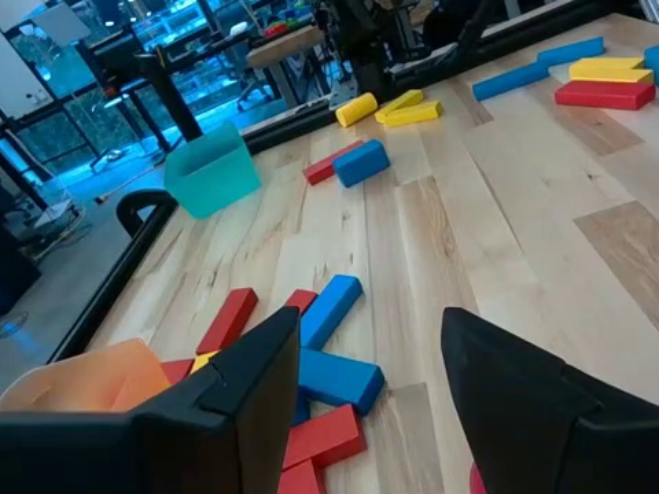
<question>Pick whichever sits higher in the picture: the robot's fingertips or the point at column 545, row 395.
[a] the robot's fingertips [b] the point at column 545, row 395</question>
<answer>[a]</answer>
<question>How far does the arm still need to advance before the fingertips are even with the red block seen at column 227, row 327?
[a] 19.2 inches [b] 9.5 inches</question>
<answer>[b]</answer>
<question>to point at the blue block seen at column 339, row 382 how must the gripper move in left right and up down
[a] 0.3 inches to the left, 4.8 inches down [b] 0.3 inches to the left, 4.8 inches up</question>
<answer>[a]</answer>
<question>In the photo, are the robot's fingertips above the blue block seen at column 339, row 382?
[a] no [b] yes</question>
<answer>[b]</answer>
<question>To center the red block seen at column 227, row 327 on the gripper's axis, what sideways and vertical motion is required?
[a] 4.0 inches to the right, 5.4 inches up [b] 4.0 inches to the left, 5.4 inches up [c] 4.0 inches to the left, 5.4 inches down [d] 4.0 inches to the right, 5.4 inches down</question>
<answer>[c]</answer>
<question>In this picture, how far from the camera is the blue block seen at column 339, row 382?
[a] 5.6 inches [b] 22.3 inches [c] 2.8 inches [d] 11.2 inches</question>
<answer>[d]</answer>
